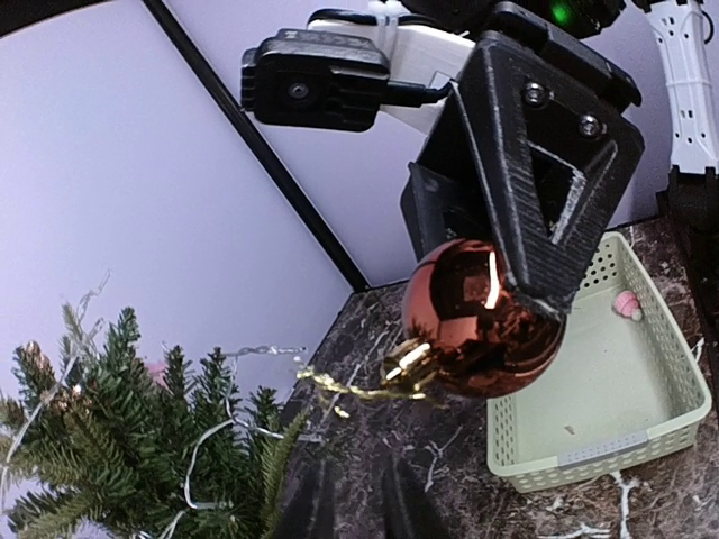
The lateral move that lines the hand up with the pale-green perforated plastic basket @ (622, 398) is 11.6 inches right.
The gripper is lined up with the copper-coloured ball @ (492, 345) once it moves 1.2 inches right and 1.5 inches up.
Along the tool axis, the pale-green perforated plastic basket @ (622, 398) sits beyond the tool tip by 7.4 inches.
The forward distance from the fingertips along the approach axis to the copper-coloured ball @ (492, 345) is 0.3 inches.
